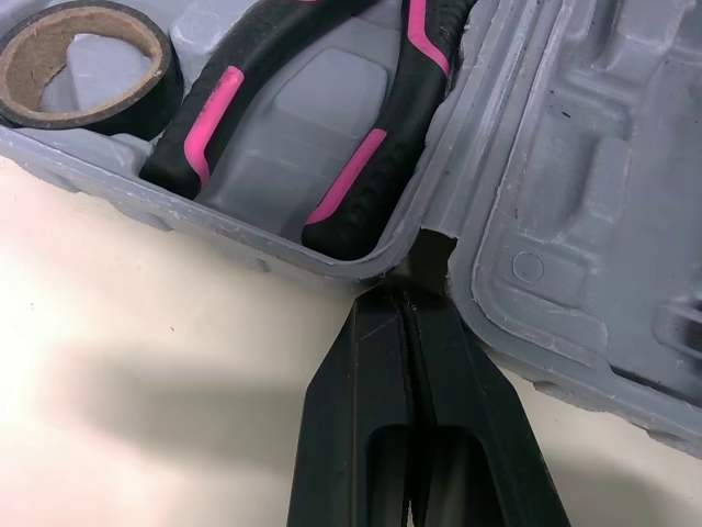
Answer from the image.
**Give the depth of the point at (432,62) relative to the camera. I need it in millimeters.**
approximately 103 millimeters

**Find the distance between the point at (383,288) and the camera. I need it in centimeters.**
approximately 8.3 centimeters

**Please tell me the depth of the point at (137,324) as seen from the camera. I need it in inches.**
approximately 3.8 inches

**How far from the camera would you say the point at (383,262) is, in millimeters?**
approximately 81 millimeters

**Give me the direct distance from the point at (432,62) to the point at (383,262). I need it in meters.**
approximately 0.055 meters

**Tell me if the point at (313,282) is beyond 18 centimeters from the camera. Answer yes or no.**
no

